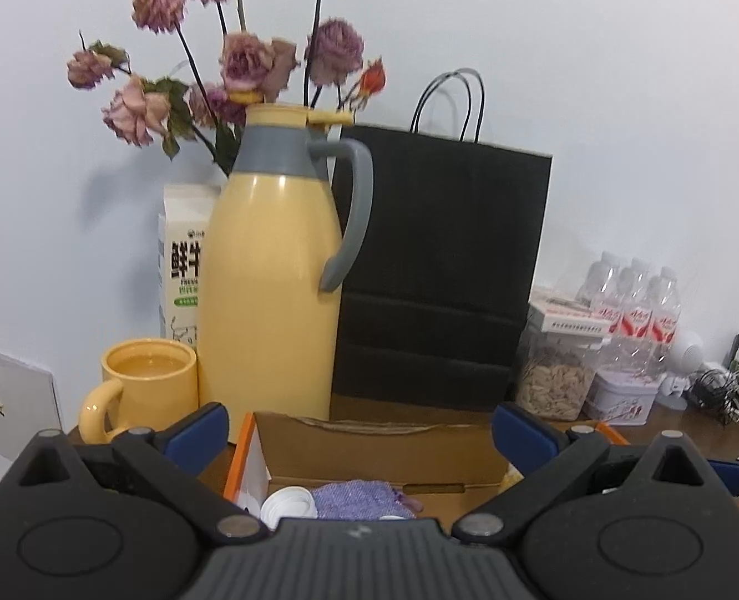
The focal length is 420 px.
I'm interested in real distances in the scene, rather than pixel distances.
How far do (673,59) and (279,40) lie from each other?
2.123 feet

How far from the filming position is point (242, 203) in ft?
1.082

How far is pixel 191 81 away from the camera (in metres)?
0.522

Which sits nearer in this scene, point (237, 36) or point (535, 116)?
point (237, 36)

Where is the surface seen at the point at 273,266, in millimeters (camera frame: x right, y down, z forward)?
(-78, -27, 331)

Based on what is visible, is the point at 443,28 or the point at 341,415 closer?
the point at 341,415

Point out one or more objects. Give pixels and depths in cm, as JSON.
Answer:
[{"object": "yellow mug", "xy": [147, 382], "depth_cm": 31.5}, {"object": "black paper bag", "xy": [442, 266], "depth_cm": 47.7}, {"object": "milk carton", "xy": [180, 260], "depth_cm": 41.2}, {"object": "cap", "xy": [286, 504], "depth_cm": 26.6}, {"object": "box", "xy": [381, 449], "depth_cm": 32.4}, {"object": "yellow thermos jug", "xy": [274, 277], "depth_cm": 33.3}]

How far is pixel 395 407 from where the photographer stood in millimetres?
493

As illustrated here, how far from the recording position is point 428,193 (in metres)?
0.462

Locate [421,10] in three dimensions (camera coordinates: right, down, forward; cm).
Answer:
(7.8, -42.1, 49.2)

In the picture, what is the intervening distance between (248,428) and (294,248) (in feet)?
0.486

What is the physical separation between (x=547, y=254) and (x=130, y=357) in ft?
1.841

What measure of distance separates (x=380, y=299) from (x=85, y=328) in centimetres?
55.4

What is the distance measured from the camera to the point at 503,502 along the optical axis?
66 millimetres

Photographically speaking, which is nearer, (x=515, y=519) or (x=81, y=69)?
(x=515, y=519)

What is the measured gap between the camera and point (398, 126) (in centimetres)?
53.8

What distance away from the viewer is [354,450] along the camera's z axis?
32.1cm

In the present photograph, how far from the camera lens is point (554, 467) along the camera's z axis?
76 mm
